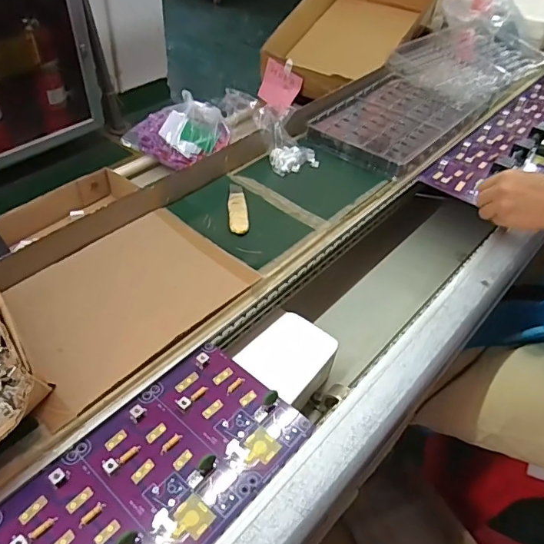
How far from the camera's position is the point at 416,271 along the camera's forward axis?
0.778m

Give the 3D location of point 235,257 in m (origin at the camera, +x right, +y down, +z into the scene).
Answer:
(-0.047, -0.016, 0.568)

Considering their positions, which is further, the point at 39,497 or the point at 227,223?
the point at 227,223

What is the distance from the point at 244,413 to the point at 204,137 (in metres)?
0.599

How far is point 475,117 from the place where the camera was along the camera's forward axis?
0.900 metres

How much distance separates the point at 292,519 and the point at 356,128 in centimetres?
62.6

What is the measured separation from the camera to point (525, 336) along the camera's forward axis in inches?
29.47

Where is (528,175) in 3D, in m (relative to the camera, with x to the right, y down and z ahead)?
(0.314, -0.117, 0.596)

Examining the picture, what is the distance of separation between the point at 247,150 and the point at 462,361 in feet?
1.500

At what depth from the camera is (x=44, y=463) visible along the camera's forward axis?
0.372 m

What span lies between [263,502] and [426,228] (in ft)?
2.026

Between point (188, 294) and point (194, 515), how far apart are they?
0.809ft

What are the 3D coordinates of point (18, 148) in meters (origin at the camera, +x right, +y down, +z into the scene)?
(-1.090, -0.523, 1.934)

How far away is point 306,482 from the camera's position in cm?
37.3

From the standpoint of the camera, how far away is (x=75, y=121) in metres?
2.086

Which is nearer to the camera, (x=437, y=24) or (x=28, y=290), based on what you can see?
(x=28, y=290)

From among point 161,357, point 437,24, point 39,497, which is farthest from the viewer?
point 437,24

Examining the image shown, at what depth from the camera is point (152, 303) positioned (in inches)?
20.37

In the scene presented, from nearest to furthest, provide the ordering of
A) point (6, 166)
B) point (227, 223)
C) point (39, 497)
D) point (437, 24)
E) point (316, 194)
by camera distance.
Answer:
point (39, 497) → point (227, 223) → point (316, 194) → point (437, 24) → point (6, 166)

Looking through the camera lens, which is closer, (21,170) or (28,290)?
(28,290)

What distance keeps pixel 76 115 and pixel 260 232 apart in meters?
1.820

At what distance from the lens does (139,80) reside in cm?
250.3

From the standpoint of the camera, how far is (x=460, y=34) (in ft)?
3.641
